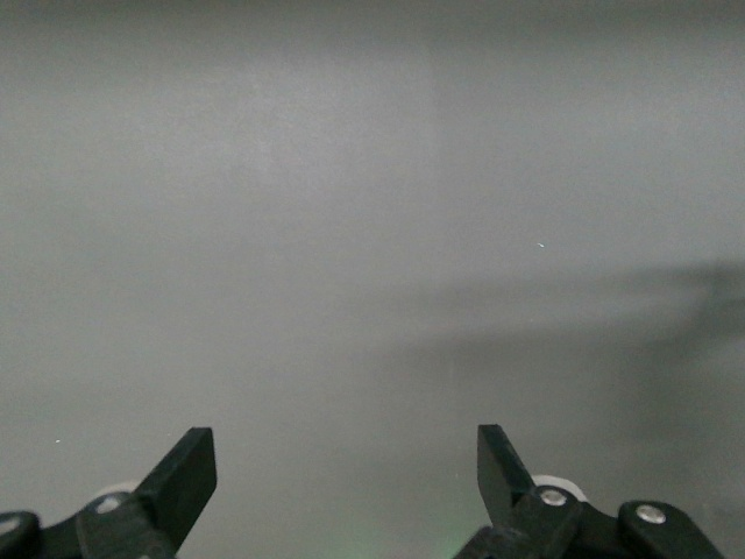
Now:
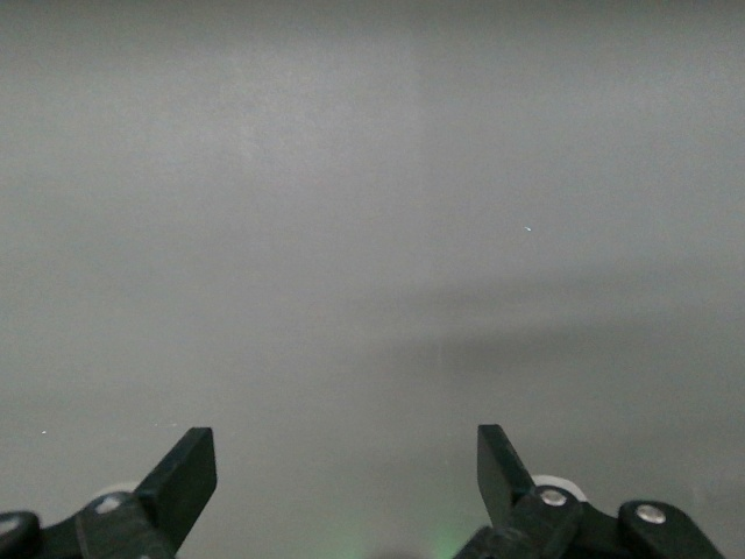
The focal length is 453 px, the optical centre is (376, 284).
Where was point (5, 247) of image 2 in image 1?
[22, 259]
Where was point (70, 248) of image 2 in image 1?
[86, 260]
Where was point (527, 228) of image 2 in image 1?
[541, 245]
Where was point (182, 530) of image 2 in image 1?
on the gripper
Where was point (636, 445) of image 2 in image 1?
[646, 460]
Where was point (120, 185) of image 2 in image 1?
[137, 199]
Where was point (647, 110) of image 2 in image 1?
[661, 129]
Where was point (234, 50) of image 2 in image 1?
[253, 67]
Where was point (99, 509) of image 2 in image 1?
on the gripper
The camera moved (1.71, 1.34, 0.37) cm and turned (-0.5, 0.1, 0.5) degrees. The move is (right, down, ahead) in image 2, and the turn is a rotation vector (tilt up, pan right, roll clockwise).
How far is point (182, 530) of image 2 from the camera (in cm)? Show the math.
In image 1: it moves with the camera, so can't triangulate
Depth: about 12.5 cm
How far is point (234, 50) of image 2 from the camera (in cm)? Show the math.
In image 1: (253, 67)
Lens distortion: small
Without the rotation = (253, 67) rotated by (0.5, -0.1, -0.5) degrees = (250, 63)
Parallax in x = 250 - 234 = 16 px
Pixels from centre = 250 - 376 = -126 px
Depth = (focal length * move right - pixels from centre * move ahead) / parallax = (453 * 1.71 - (-126) * 0.37) / 16 = (774.63 - (-46.62)) / 16 = 821.25 / 16 = 51.3 cm
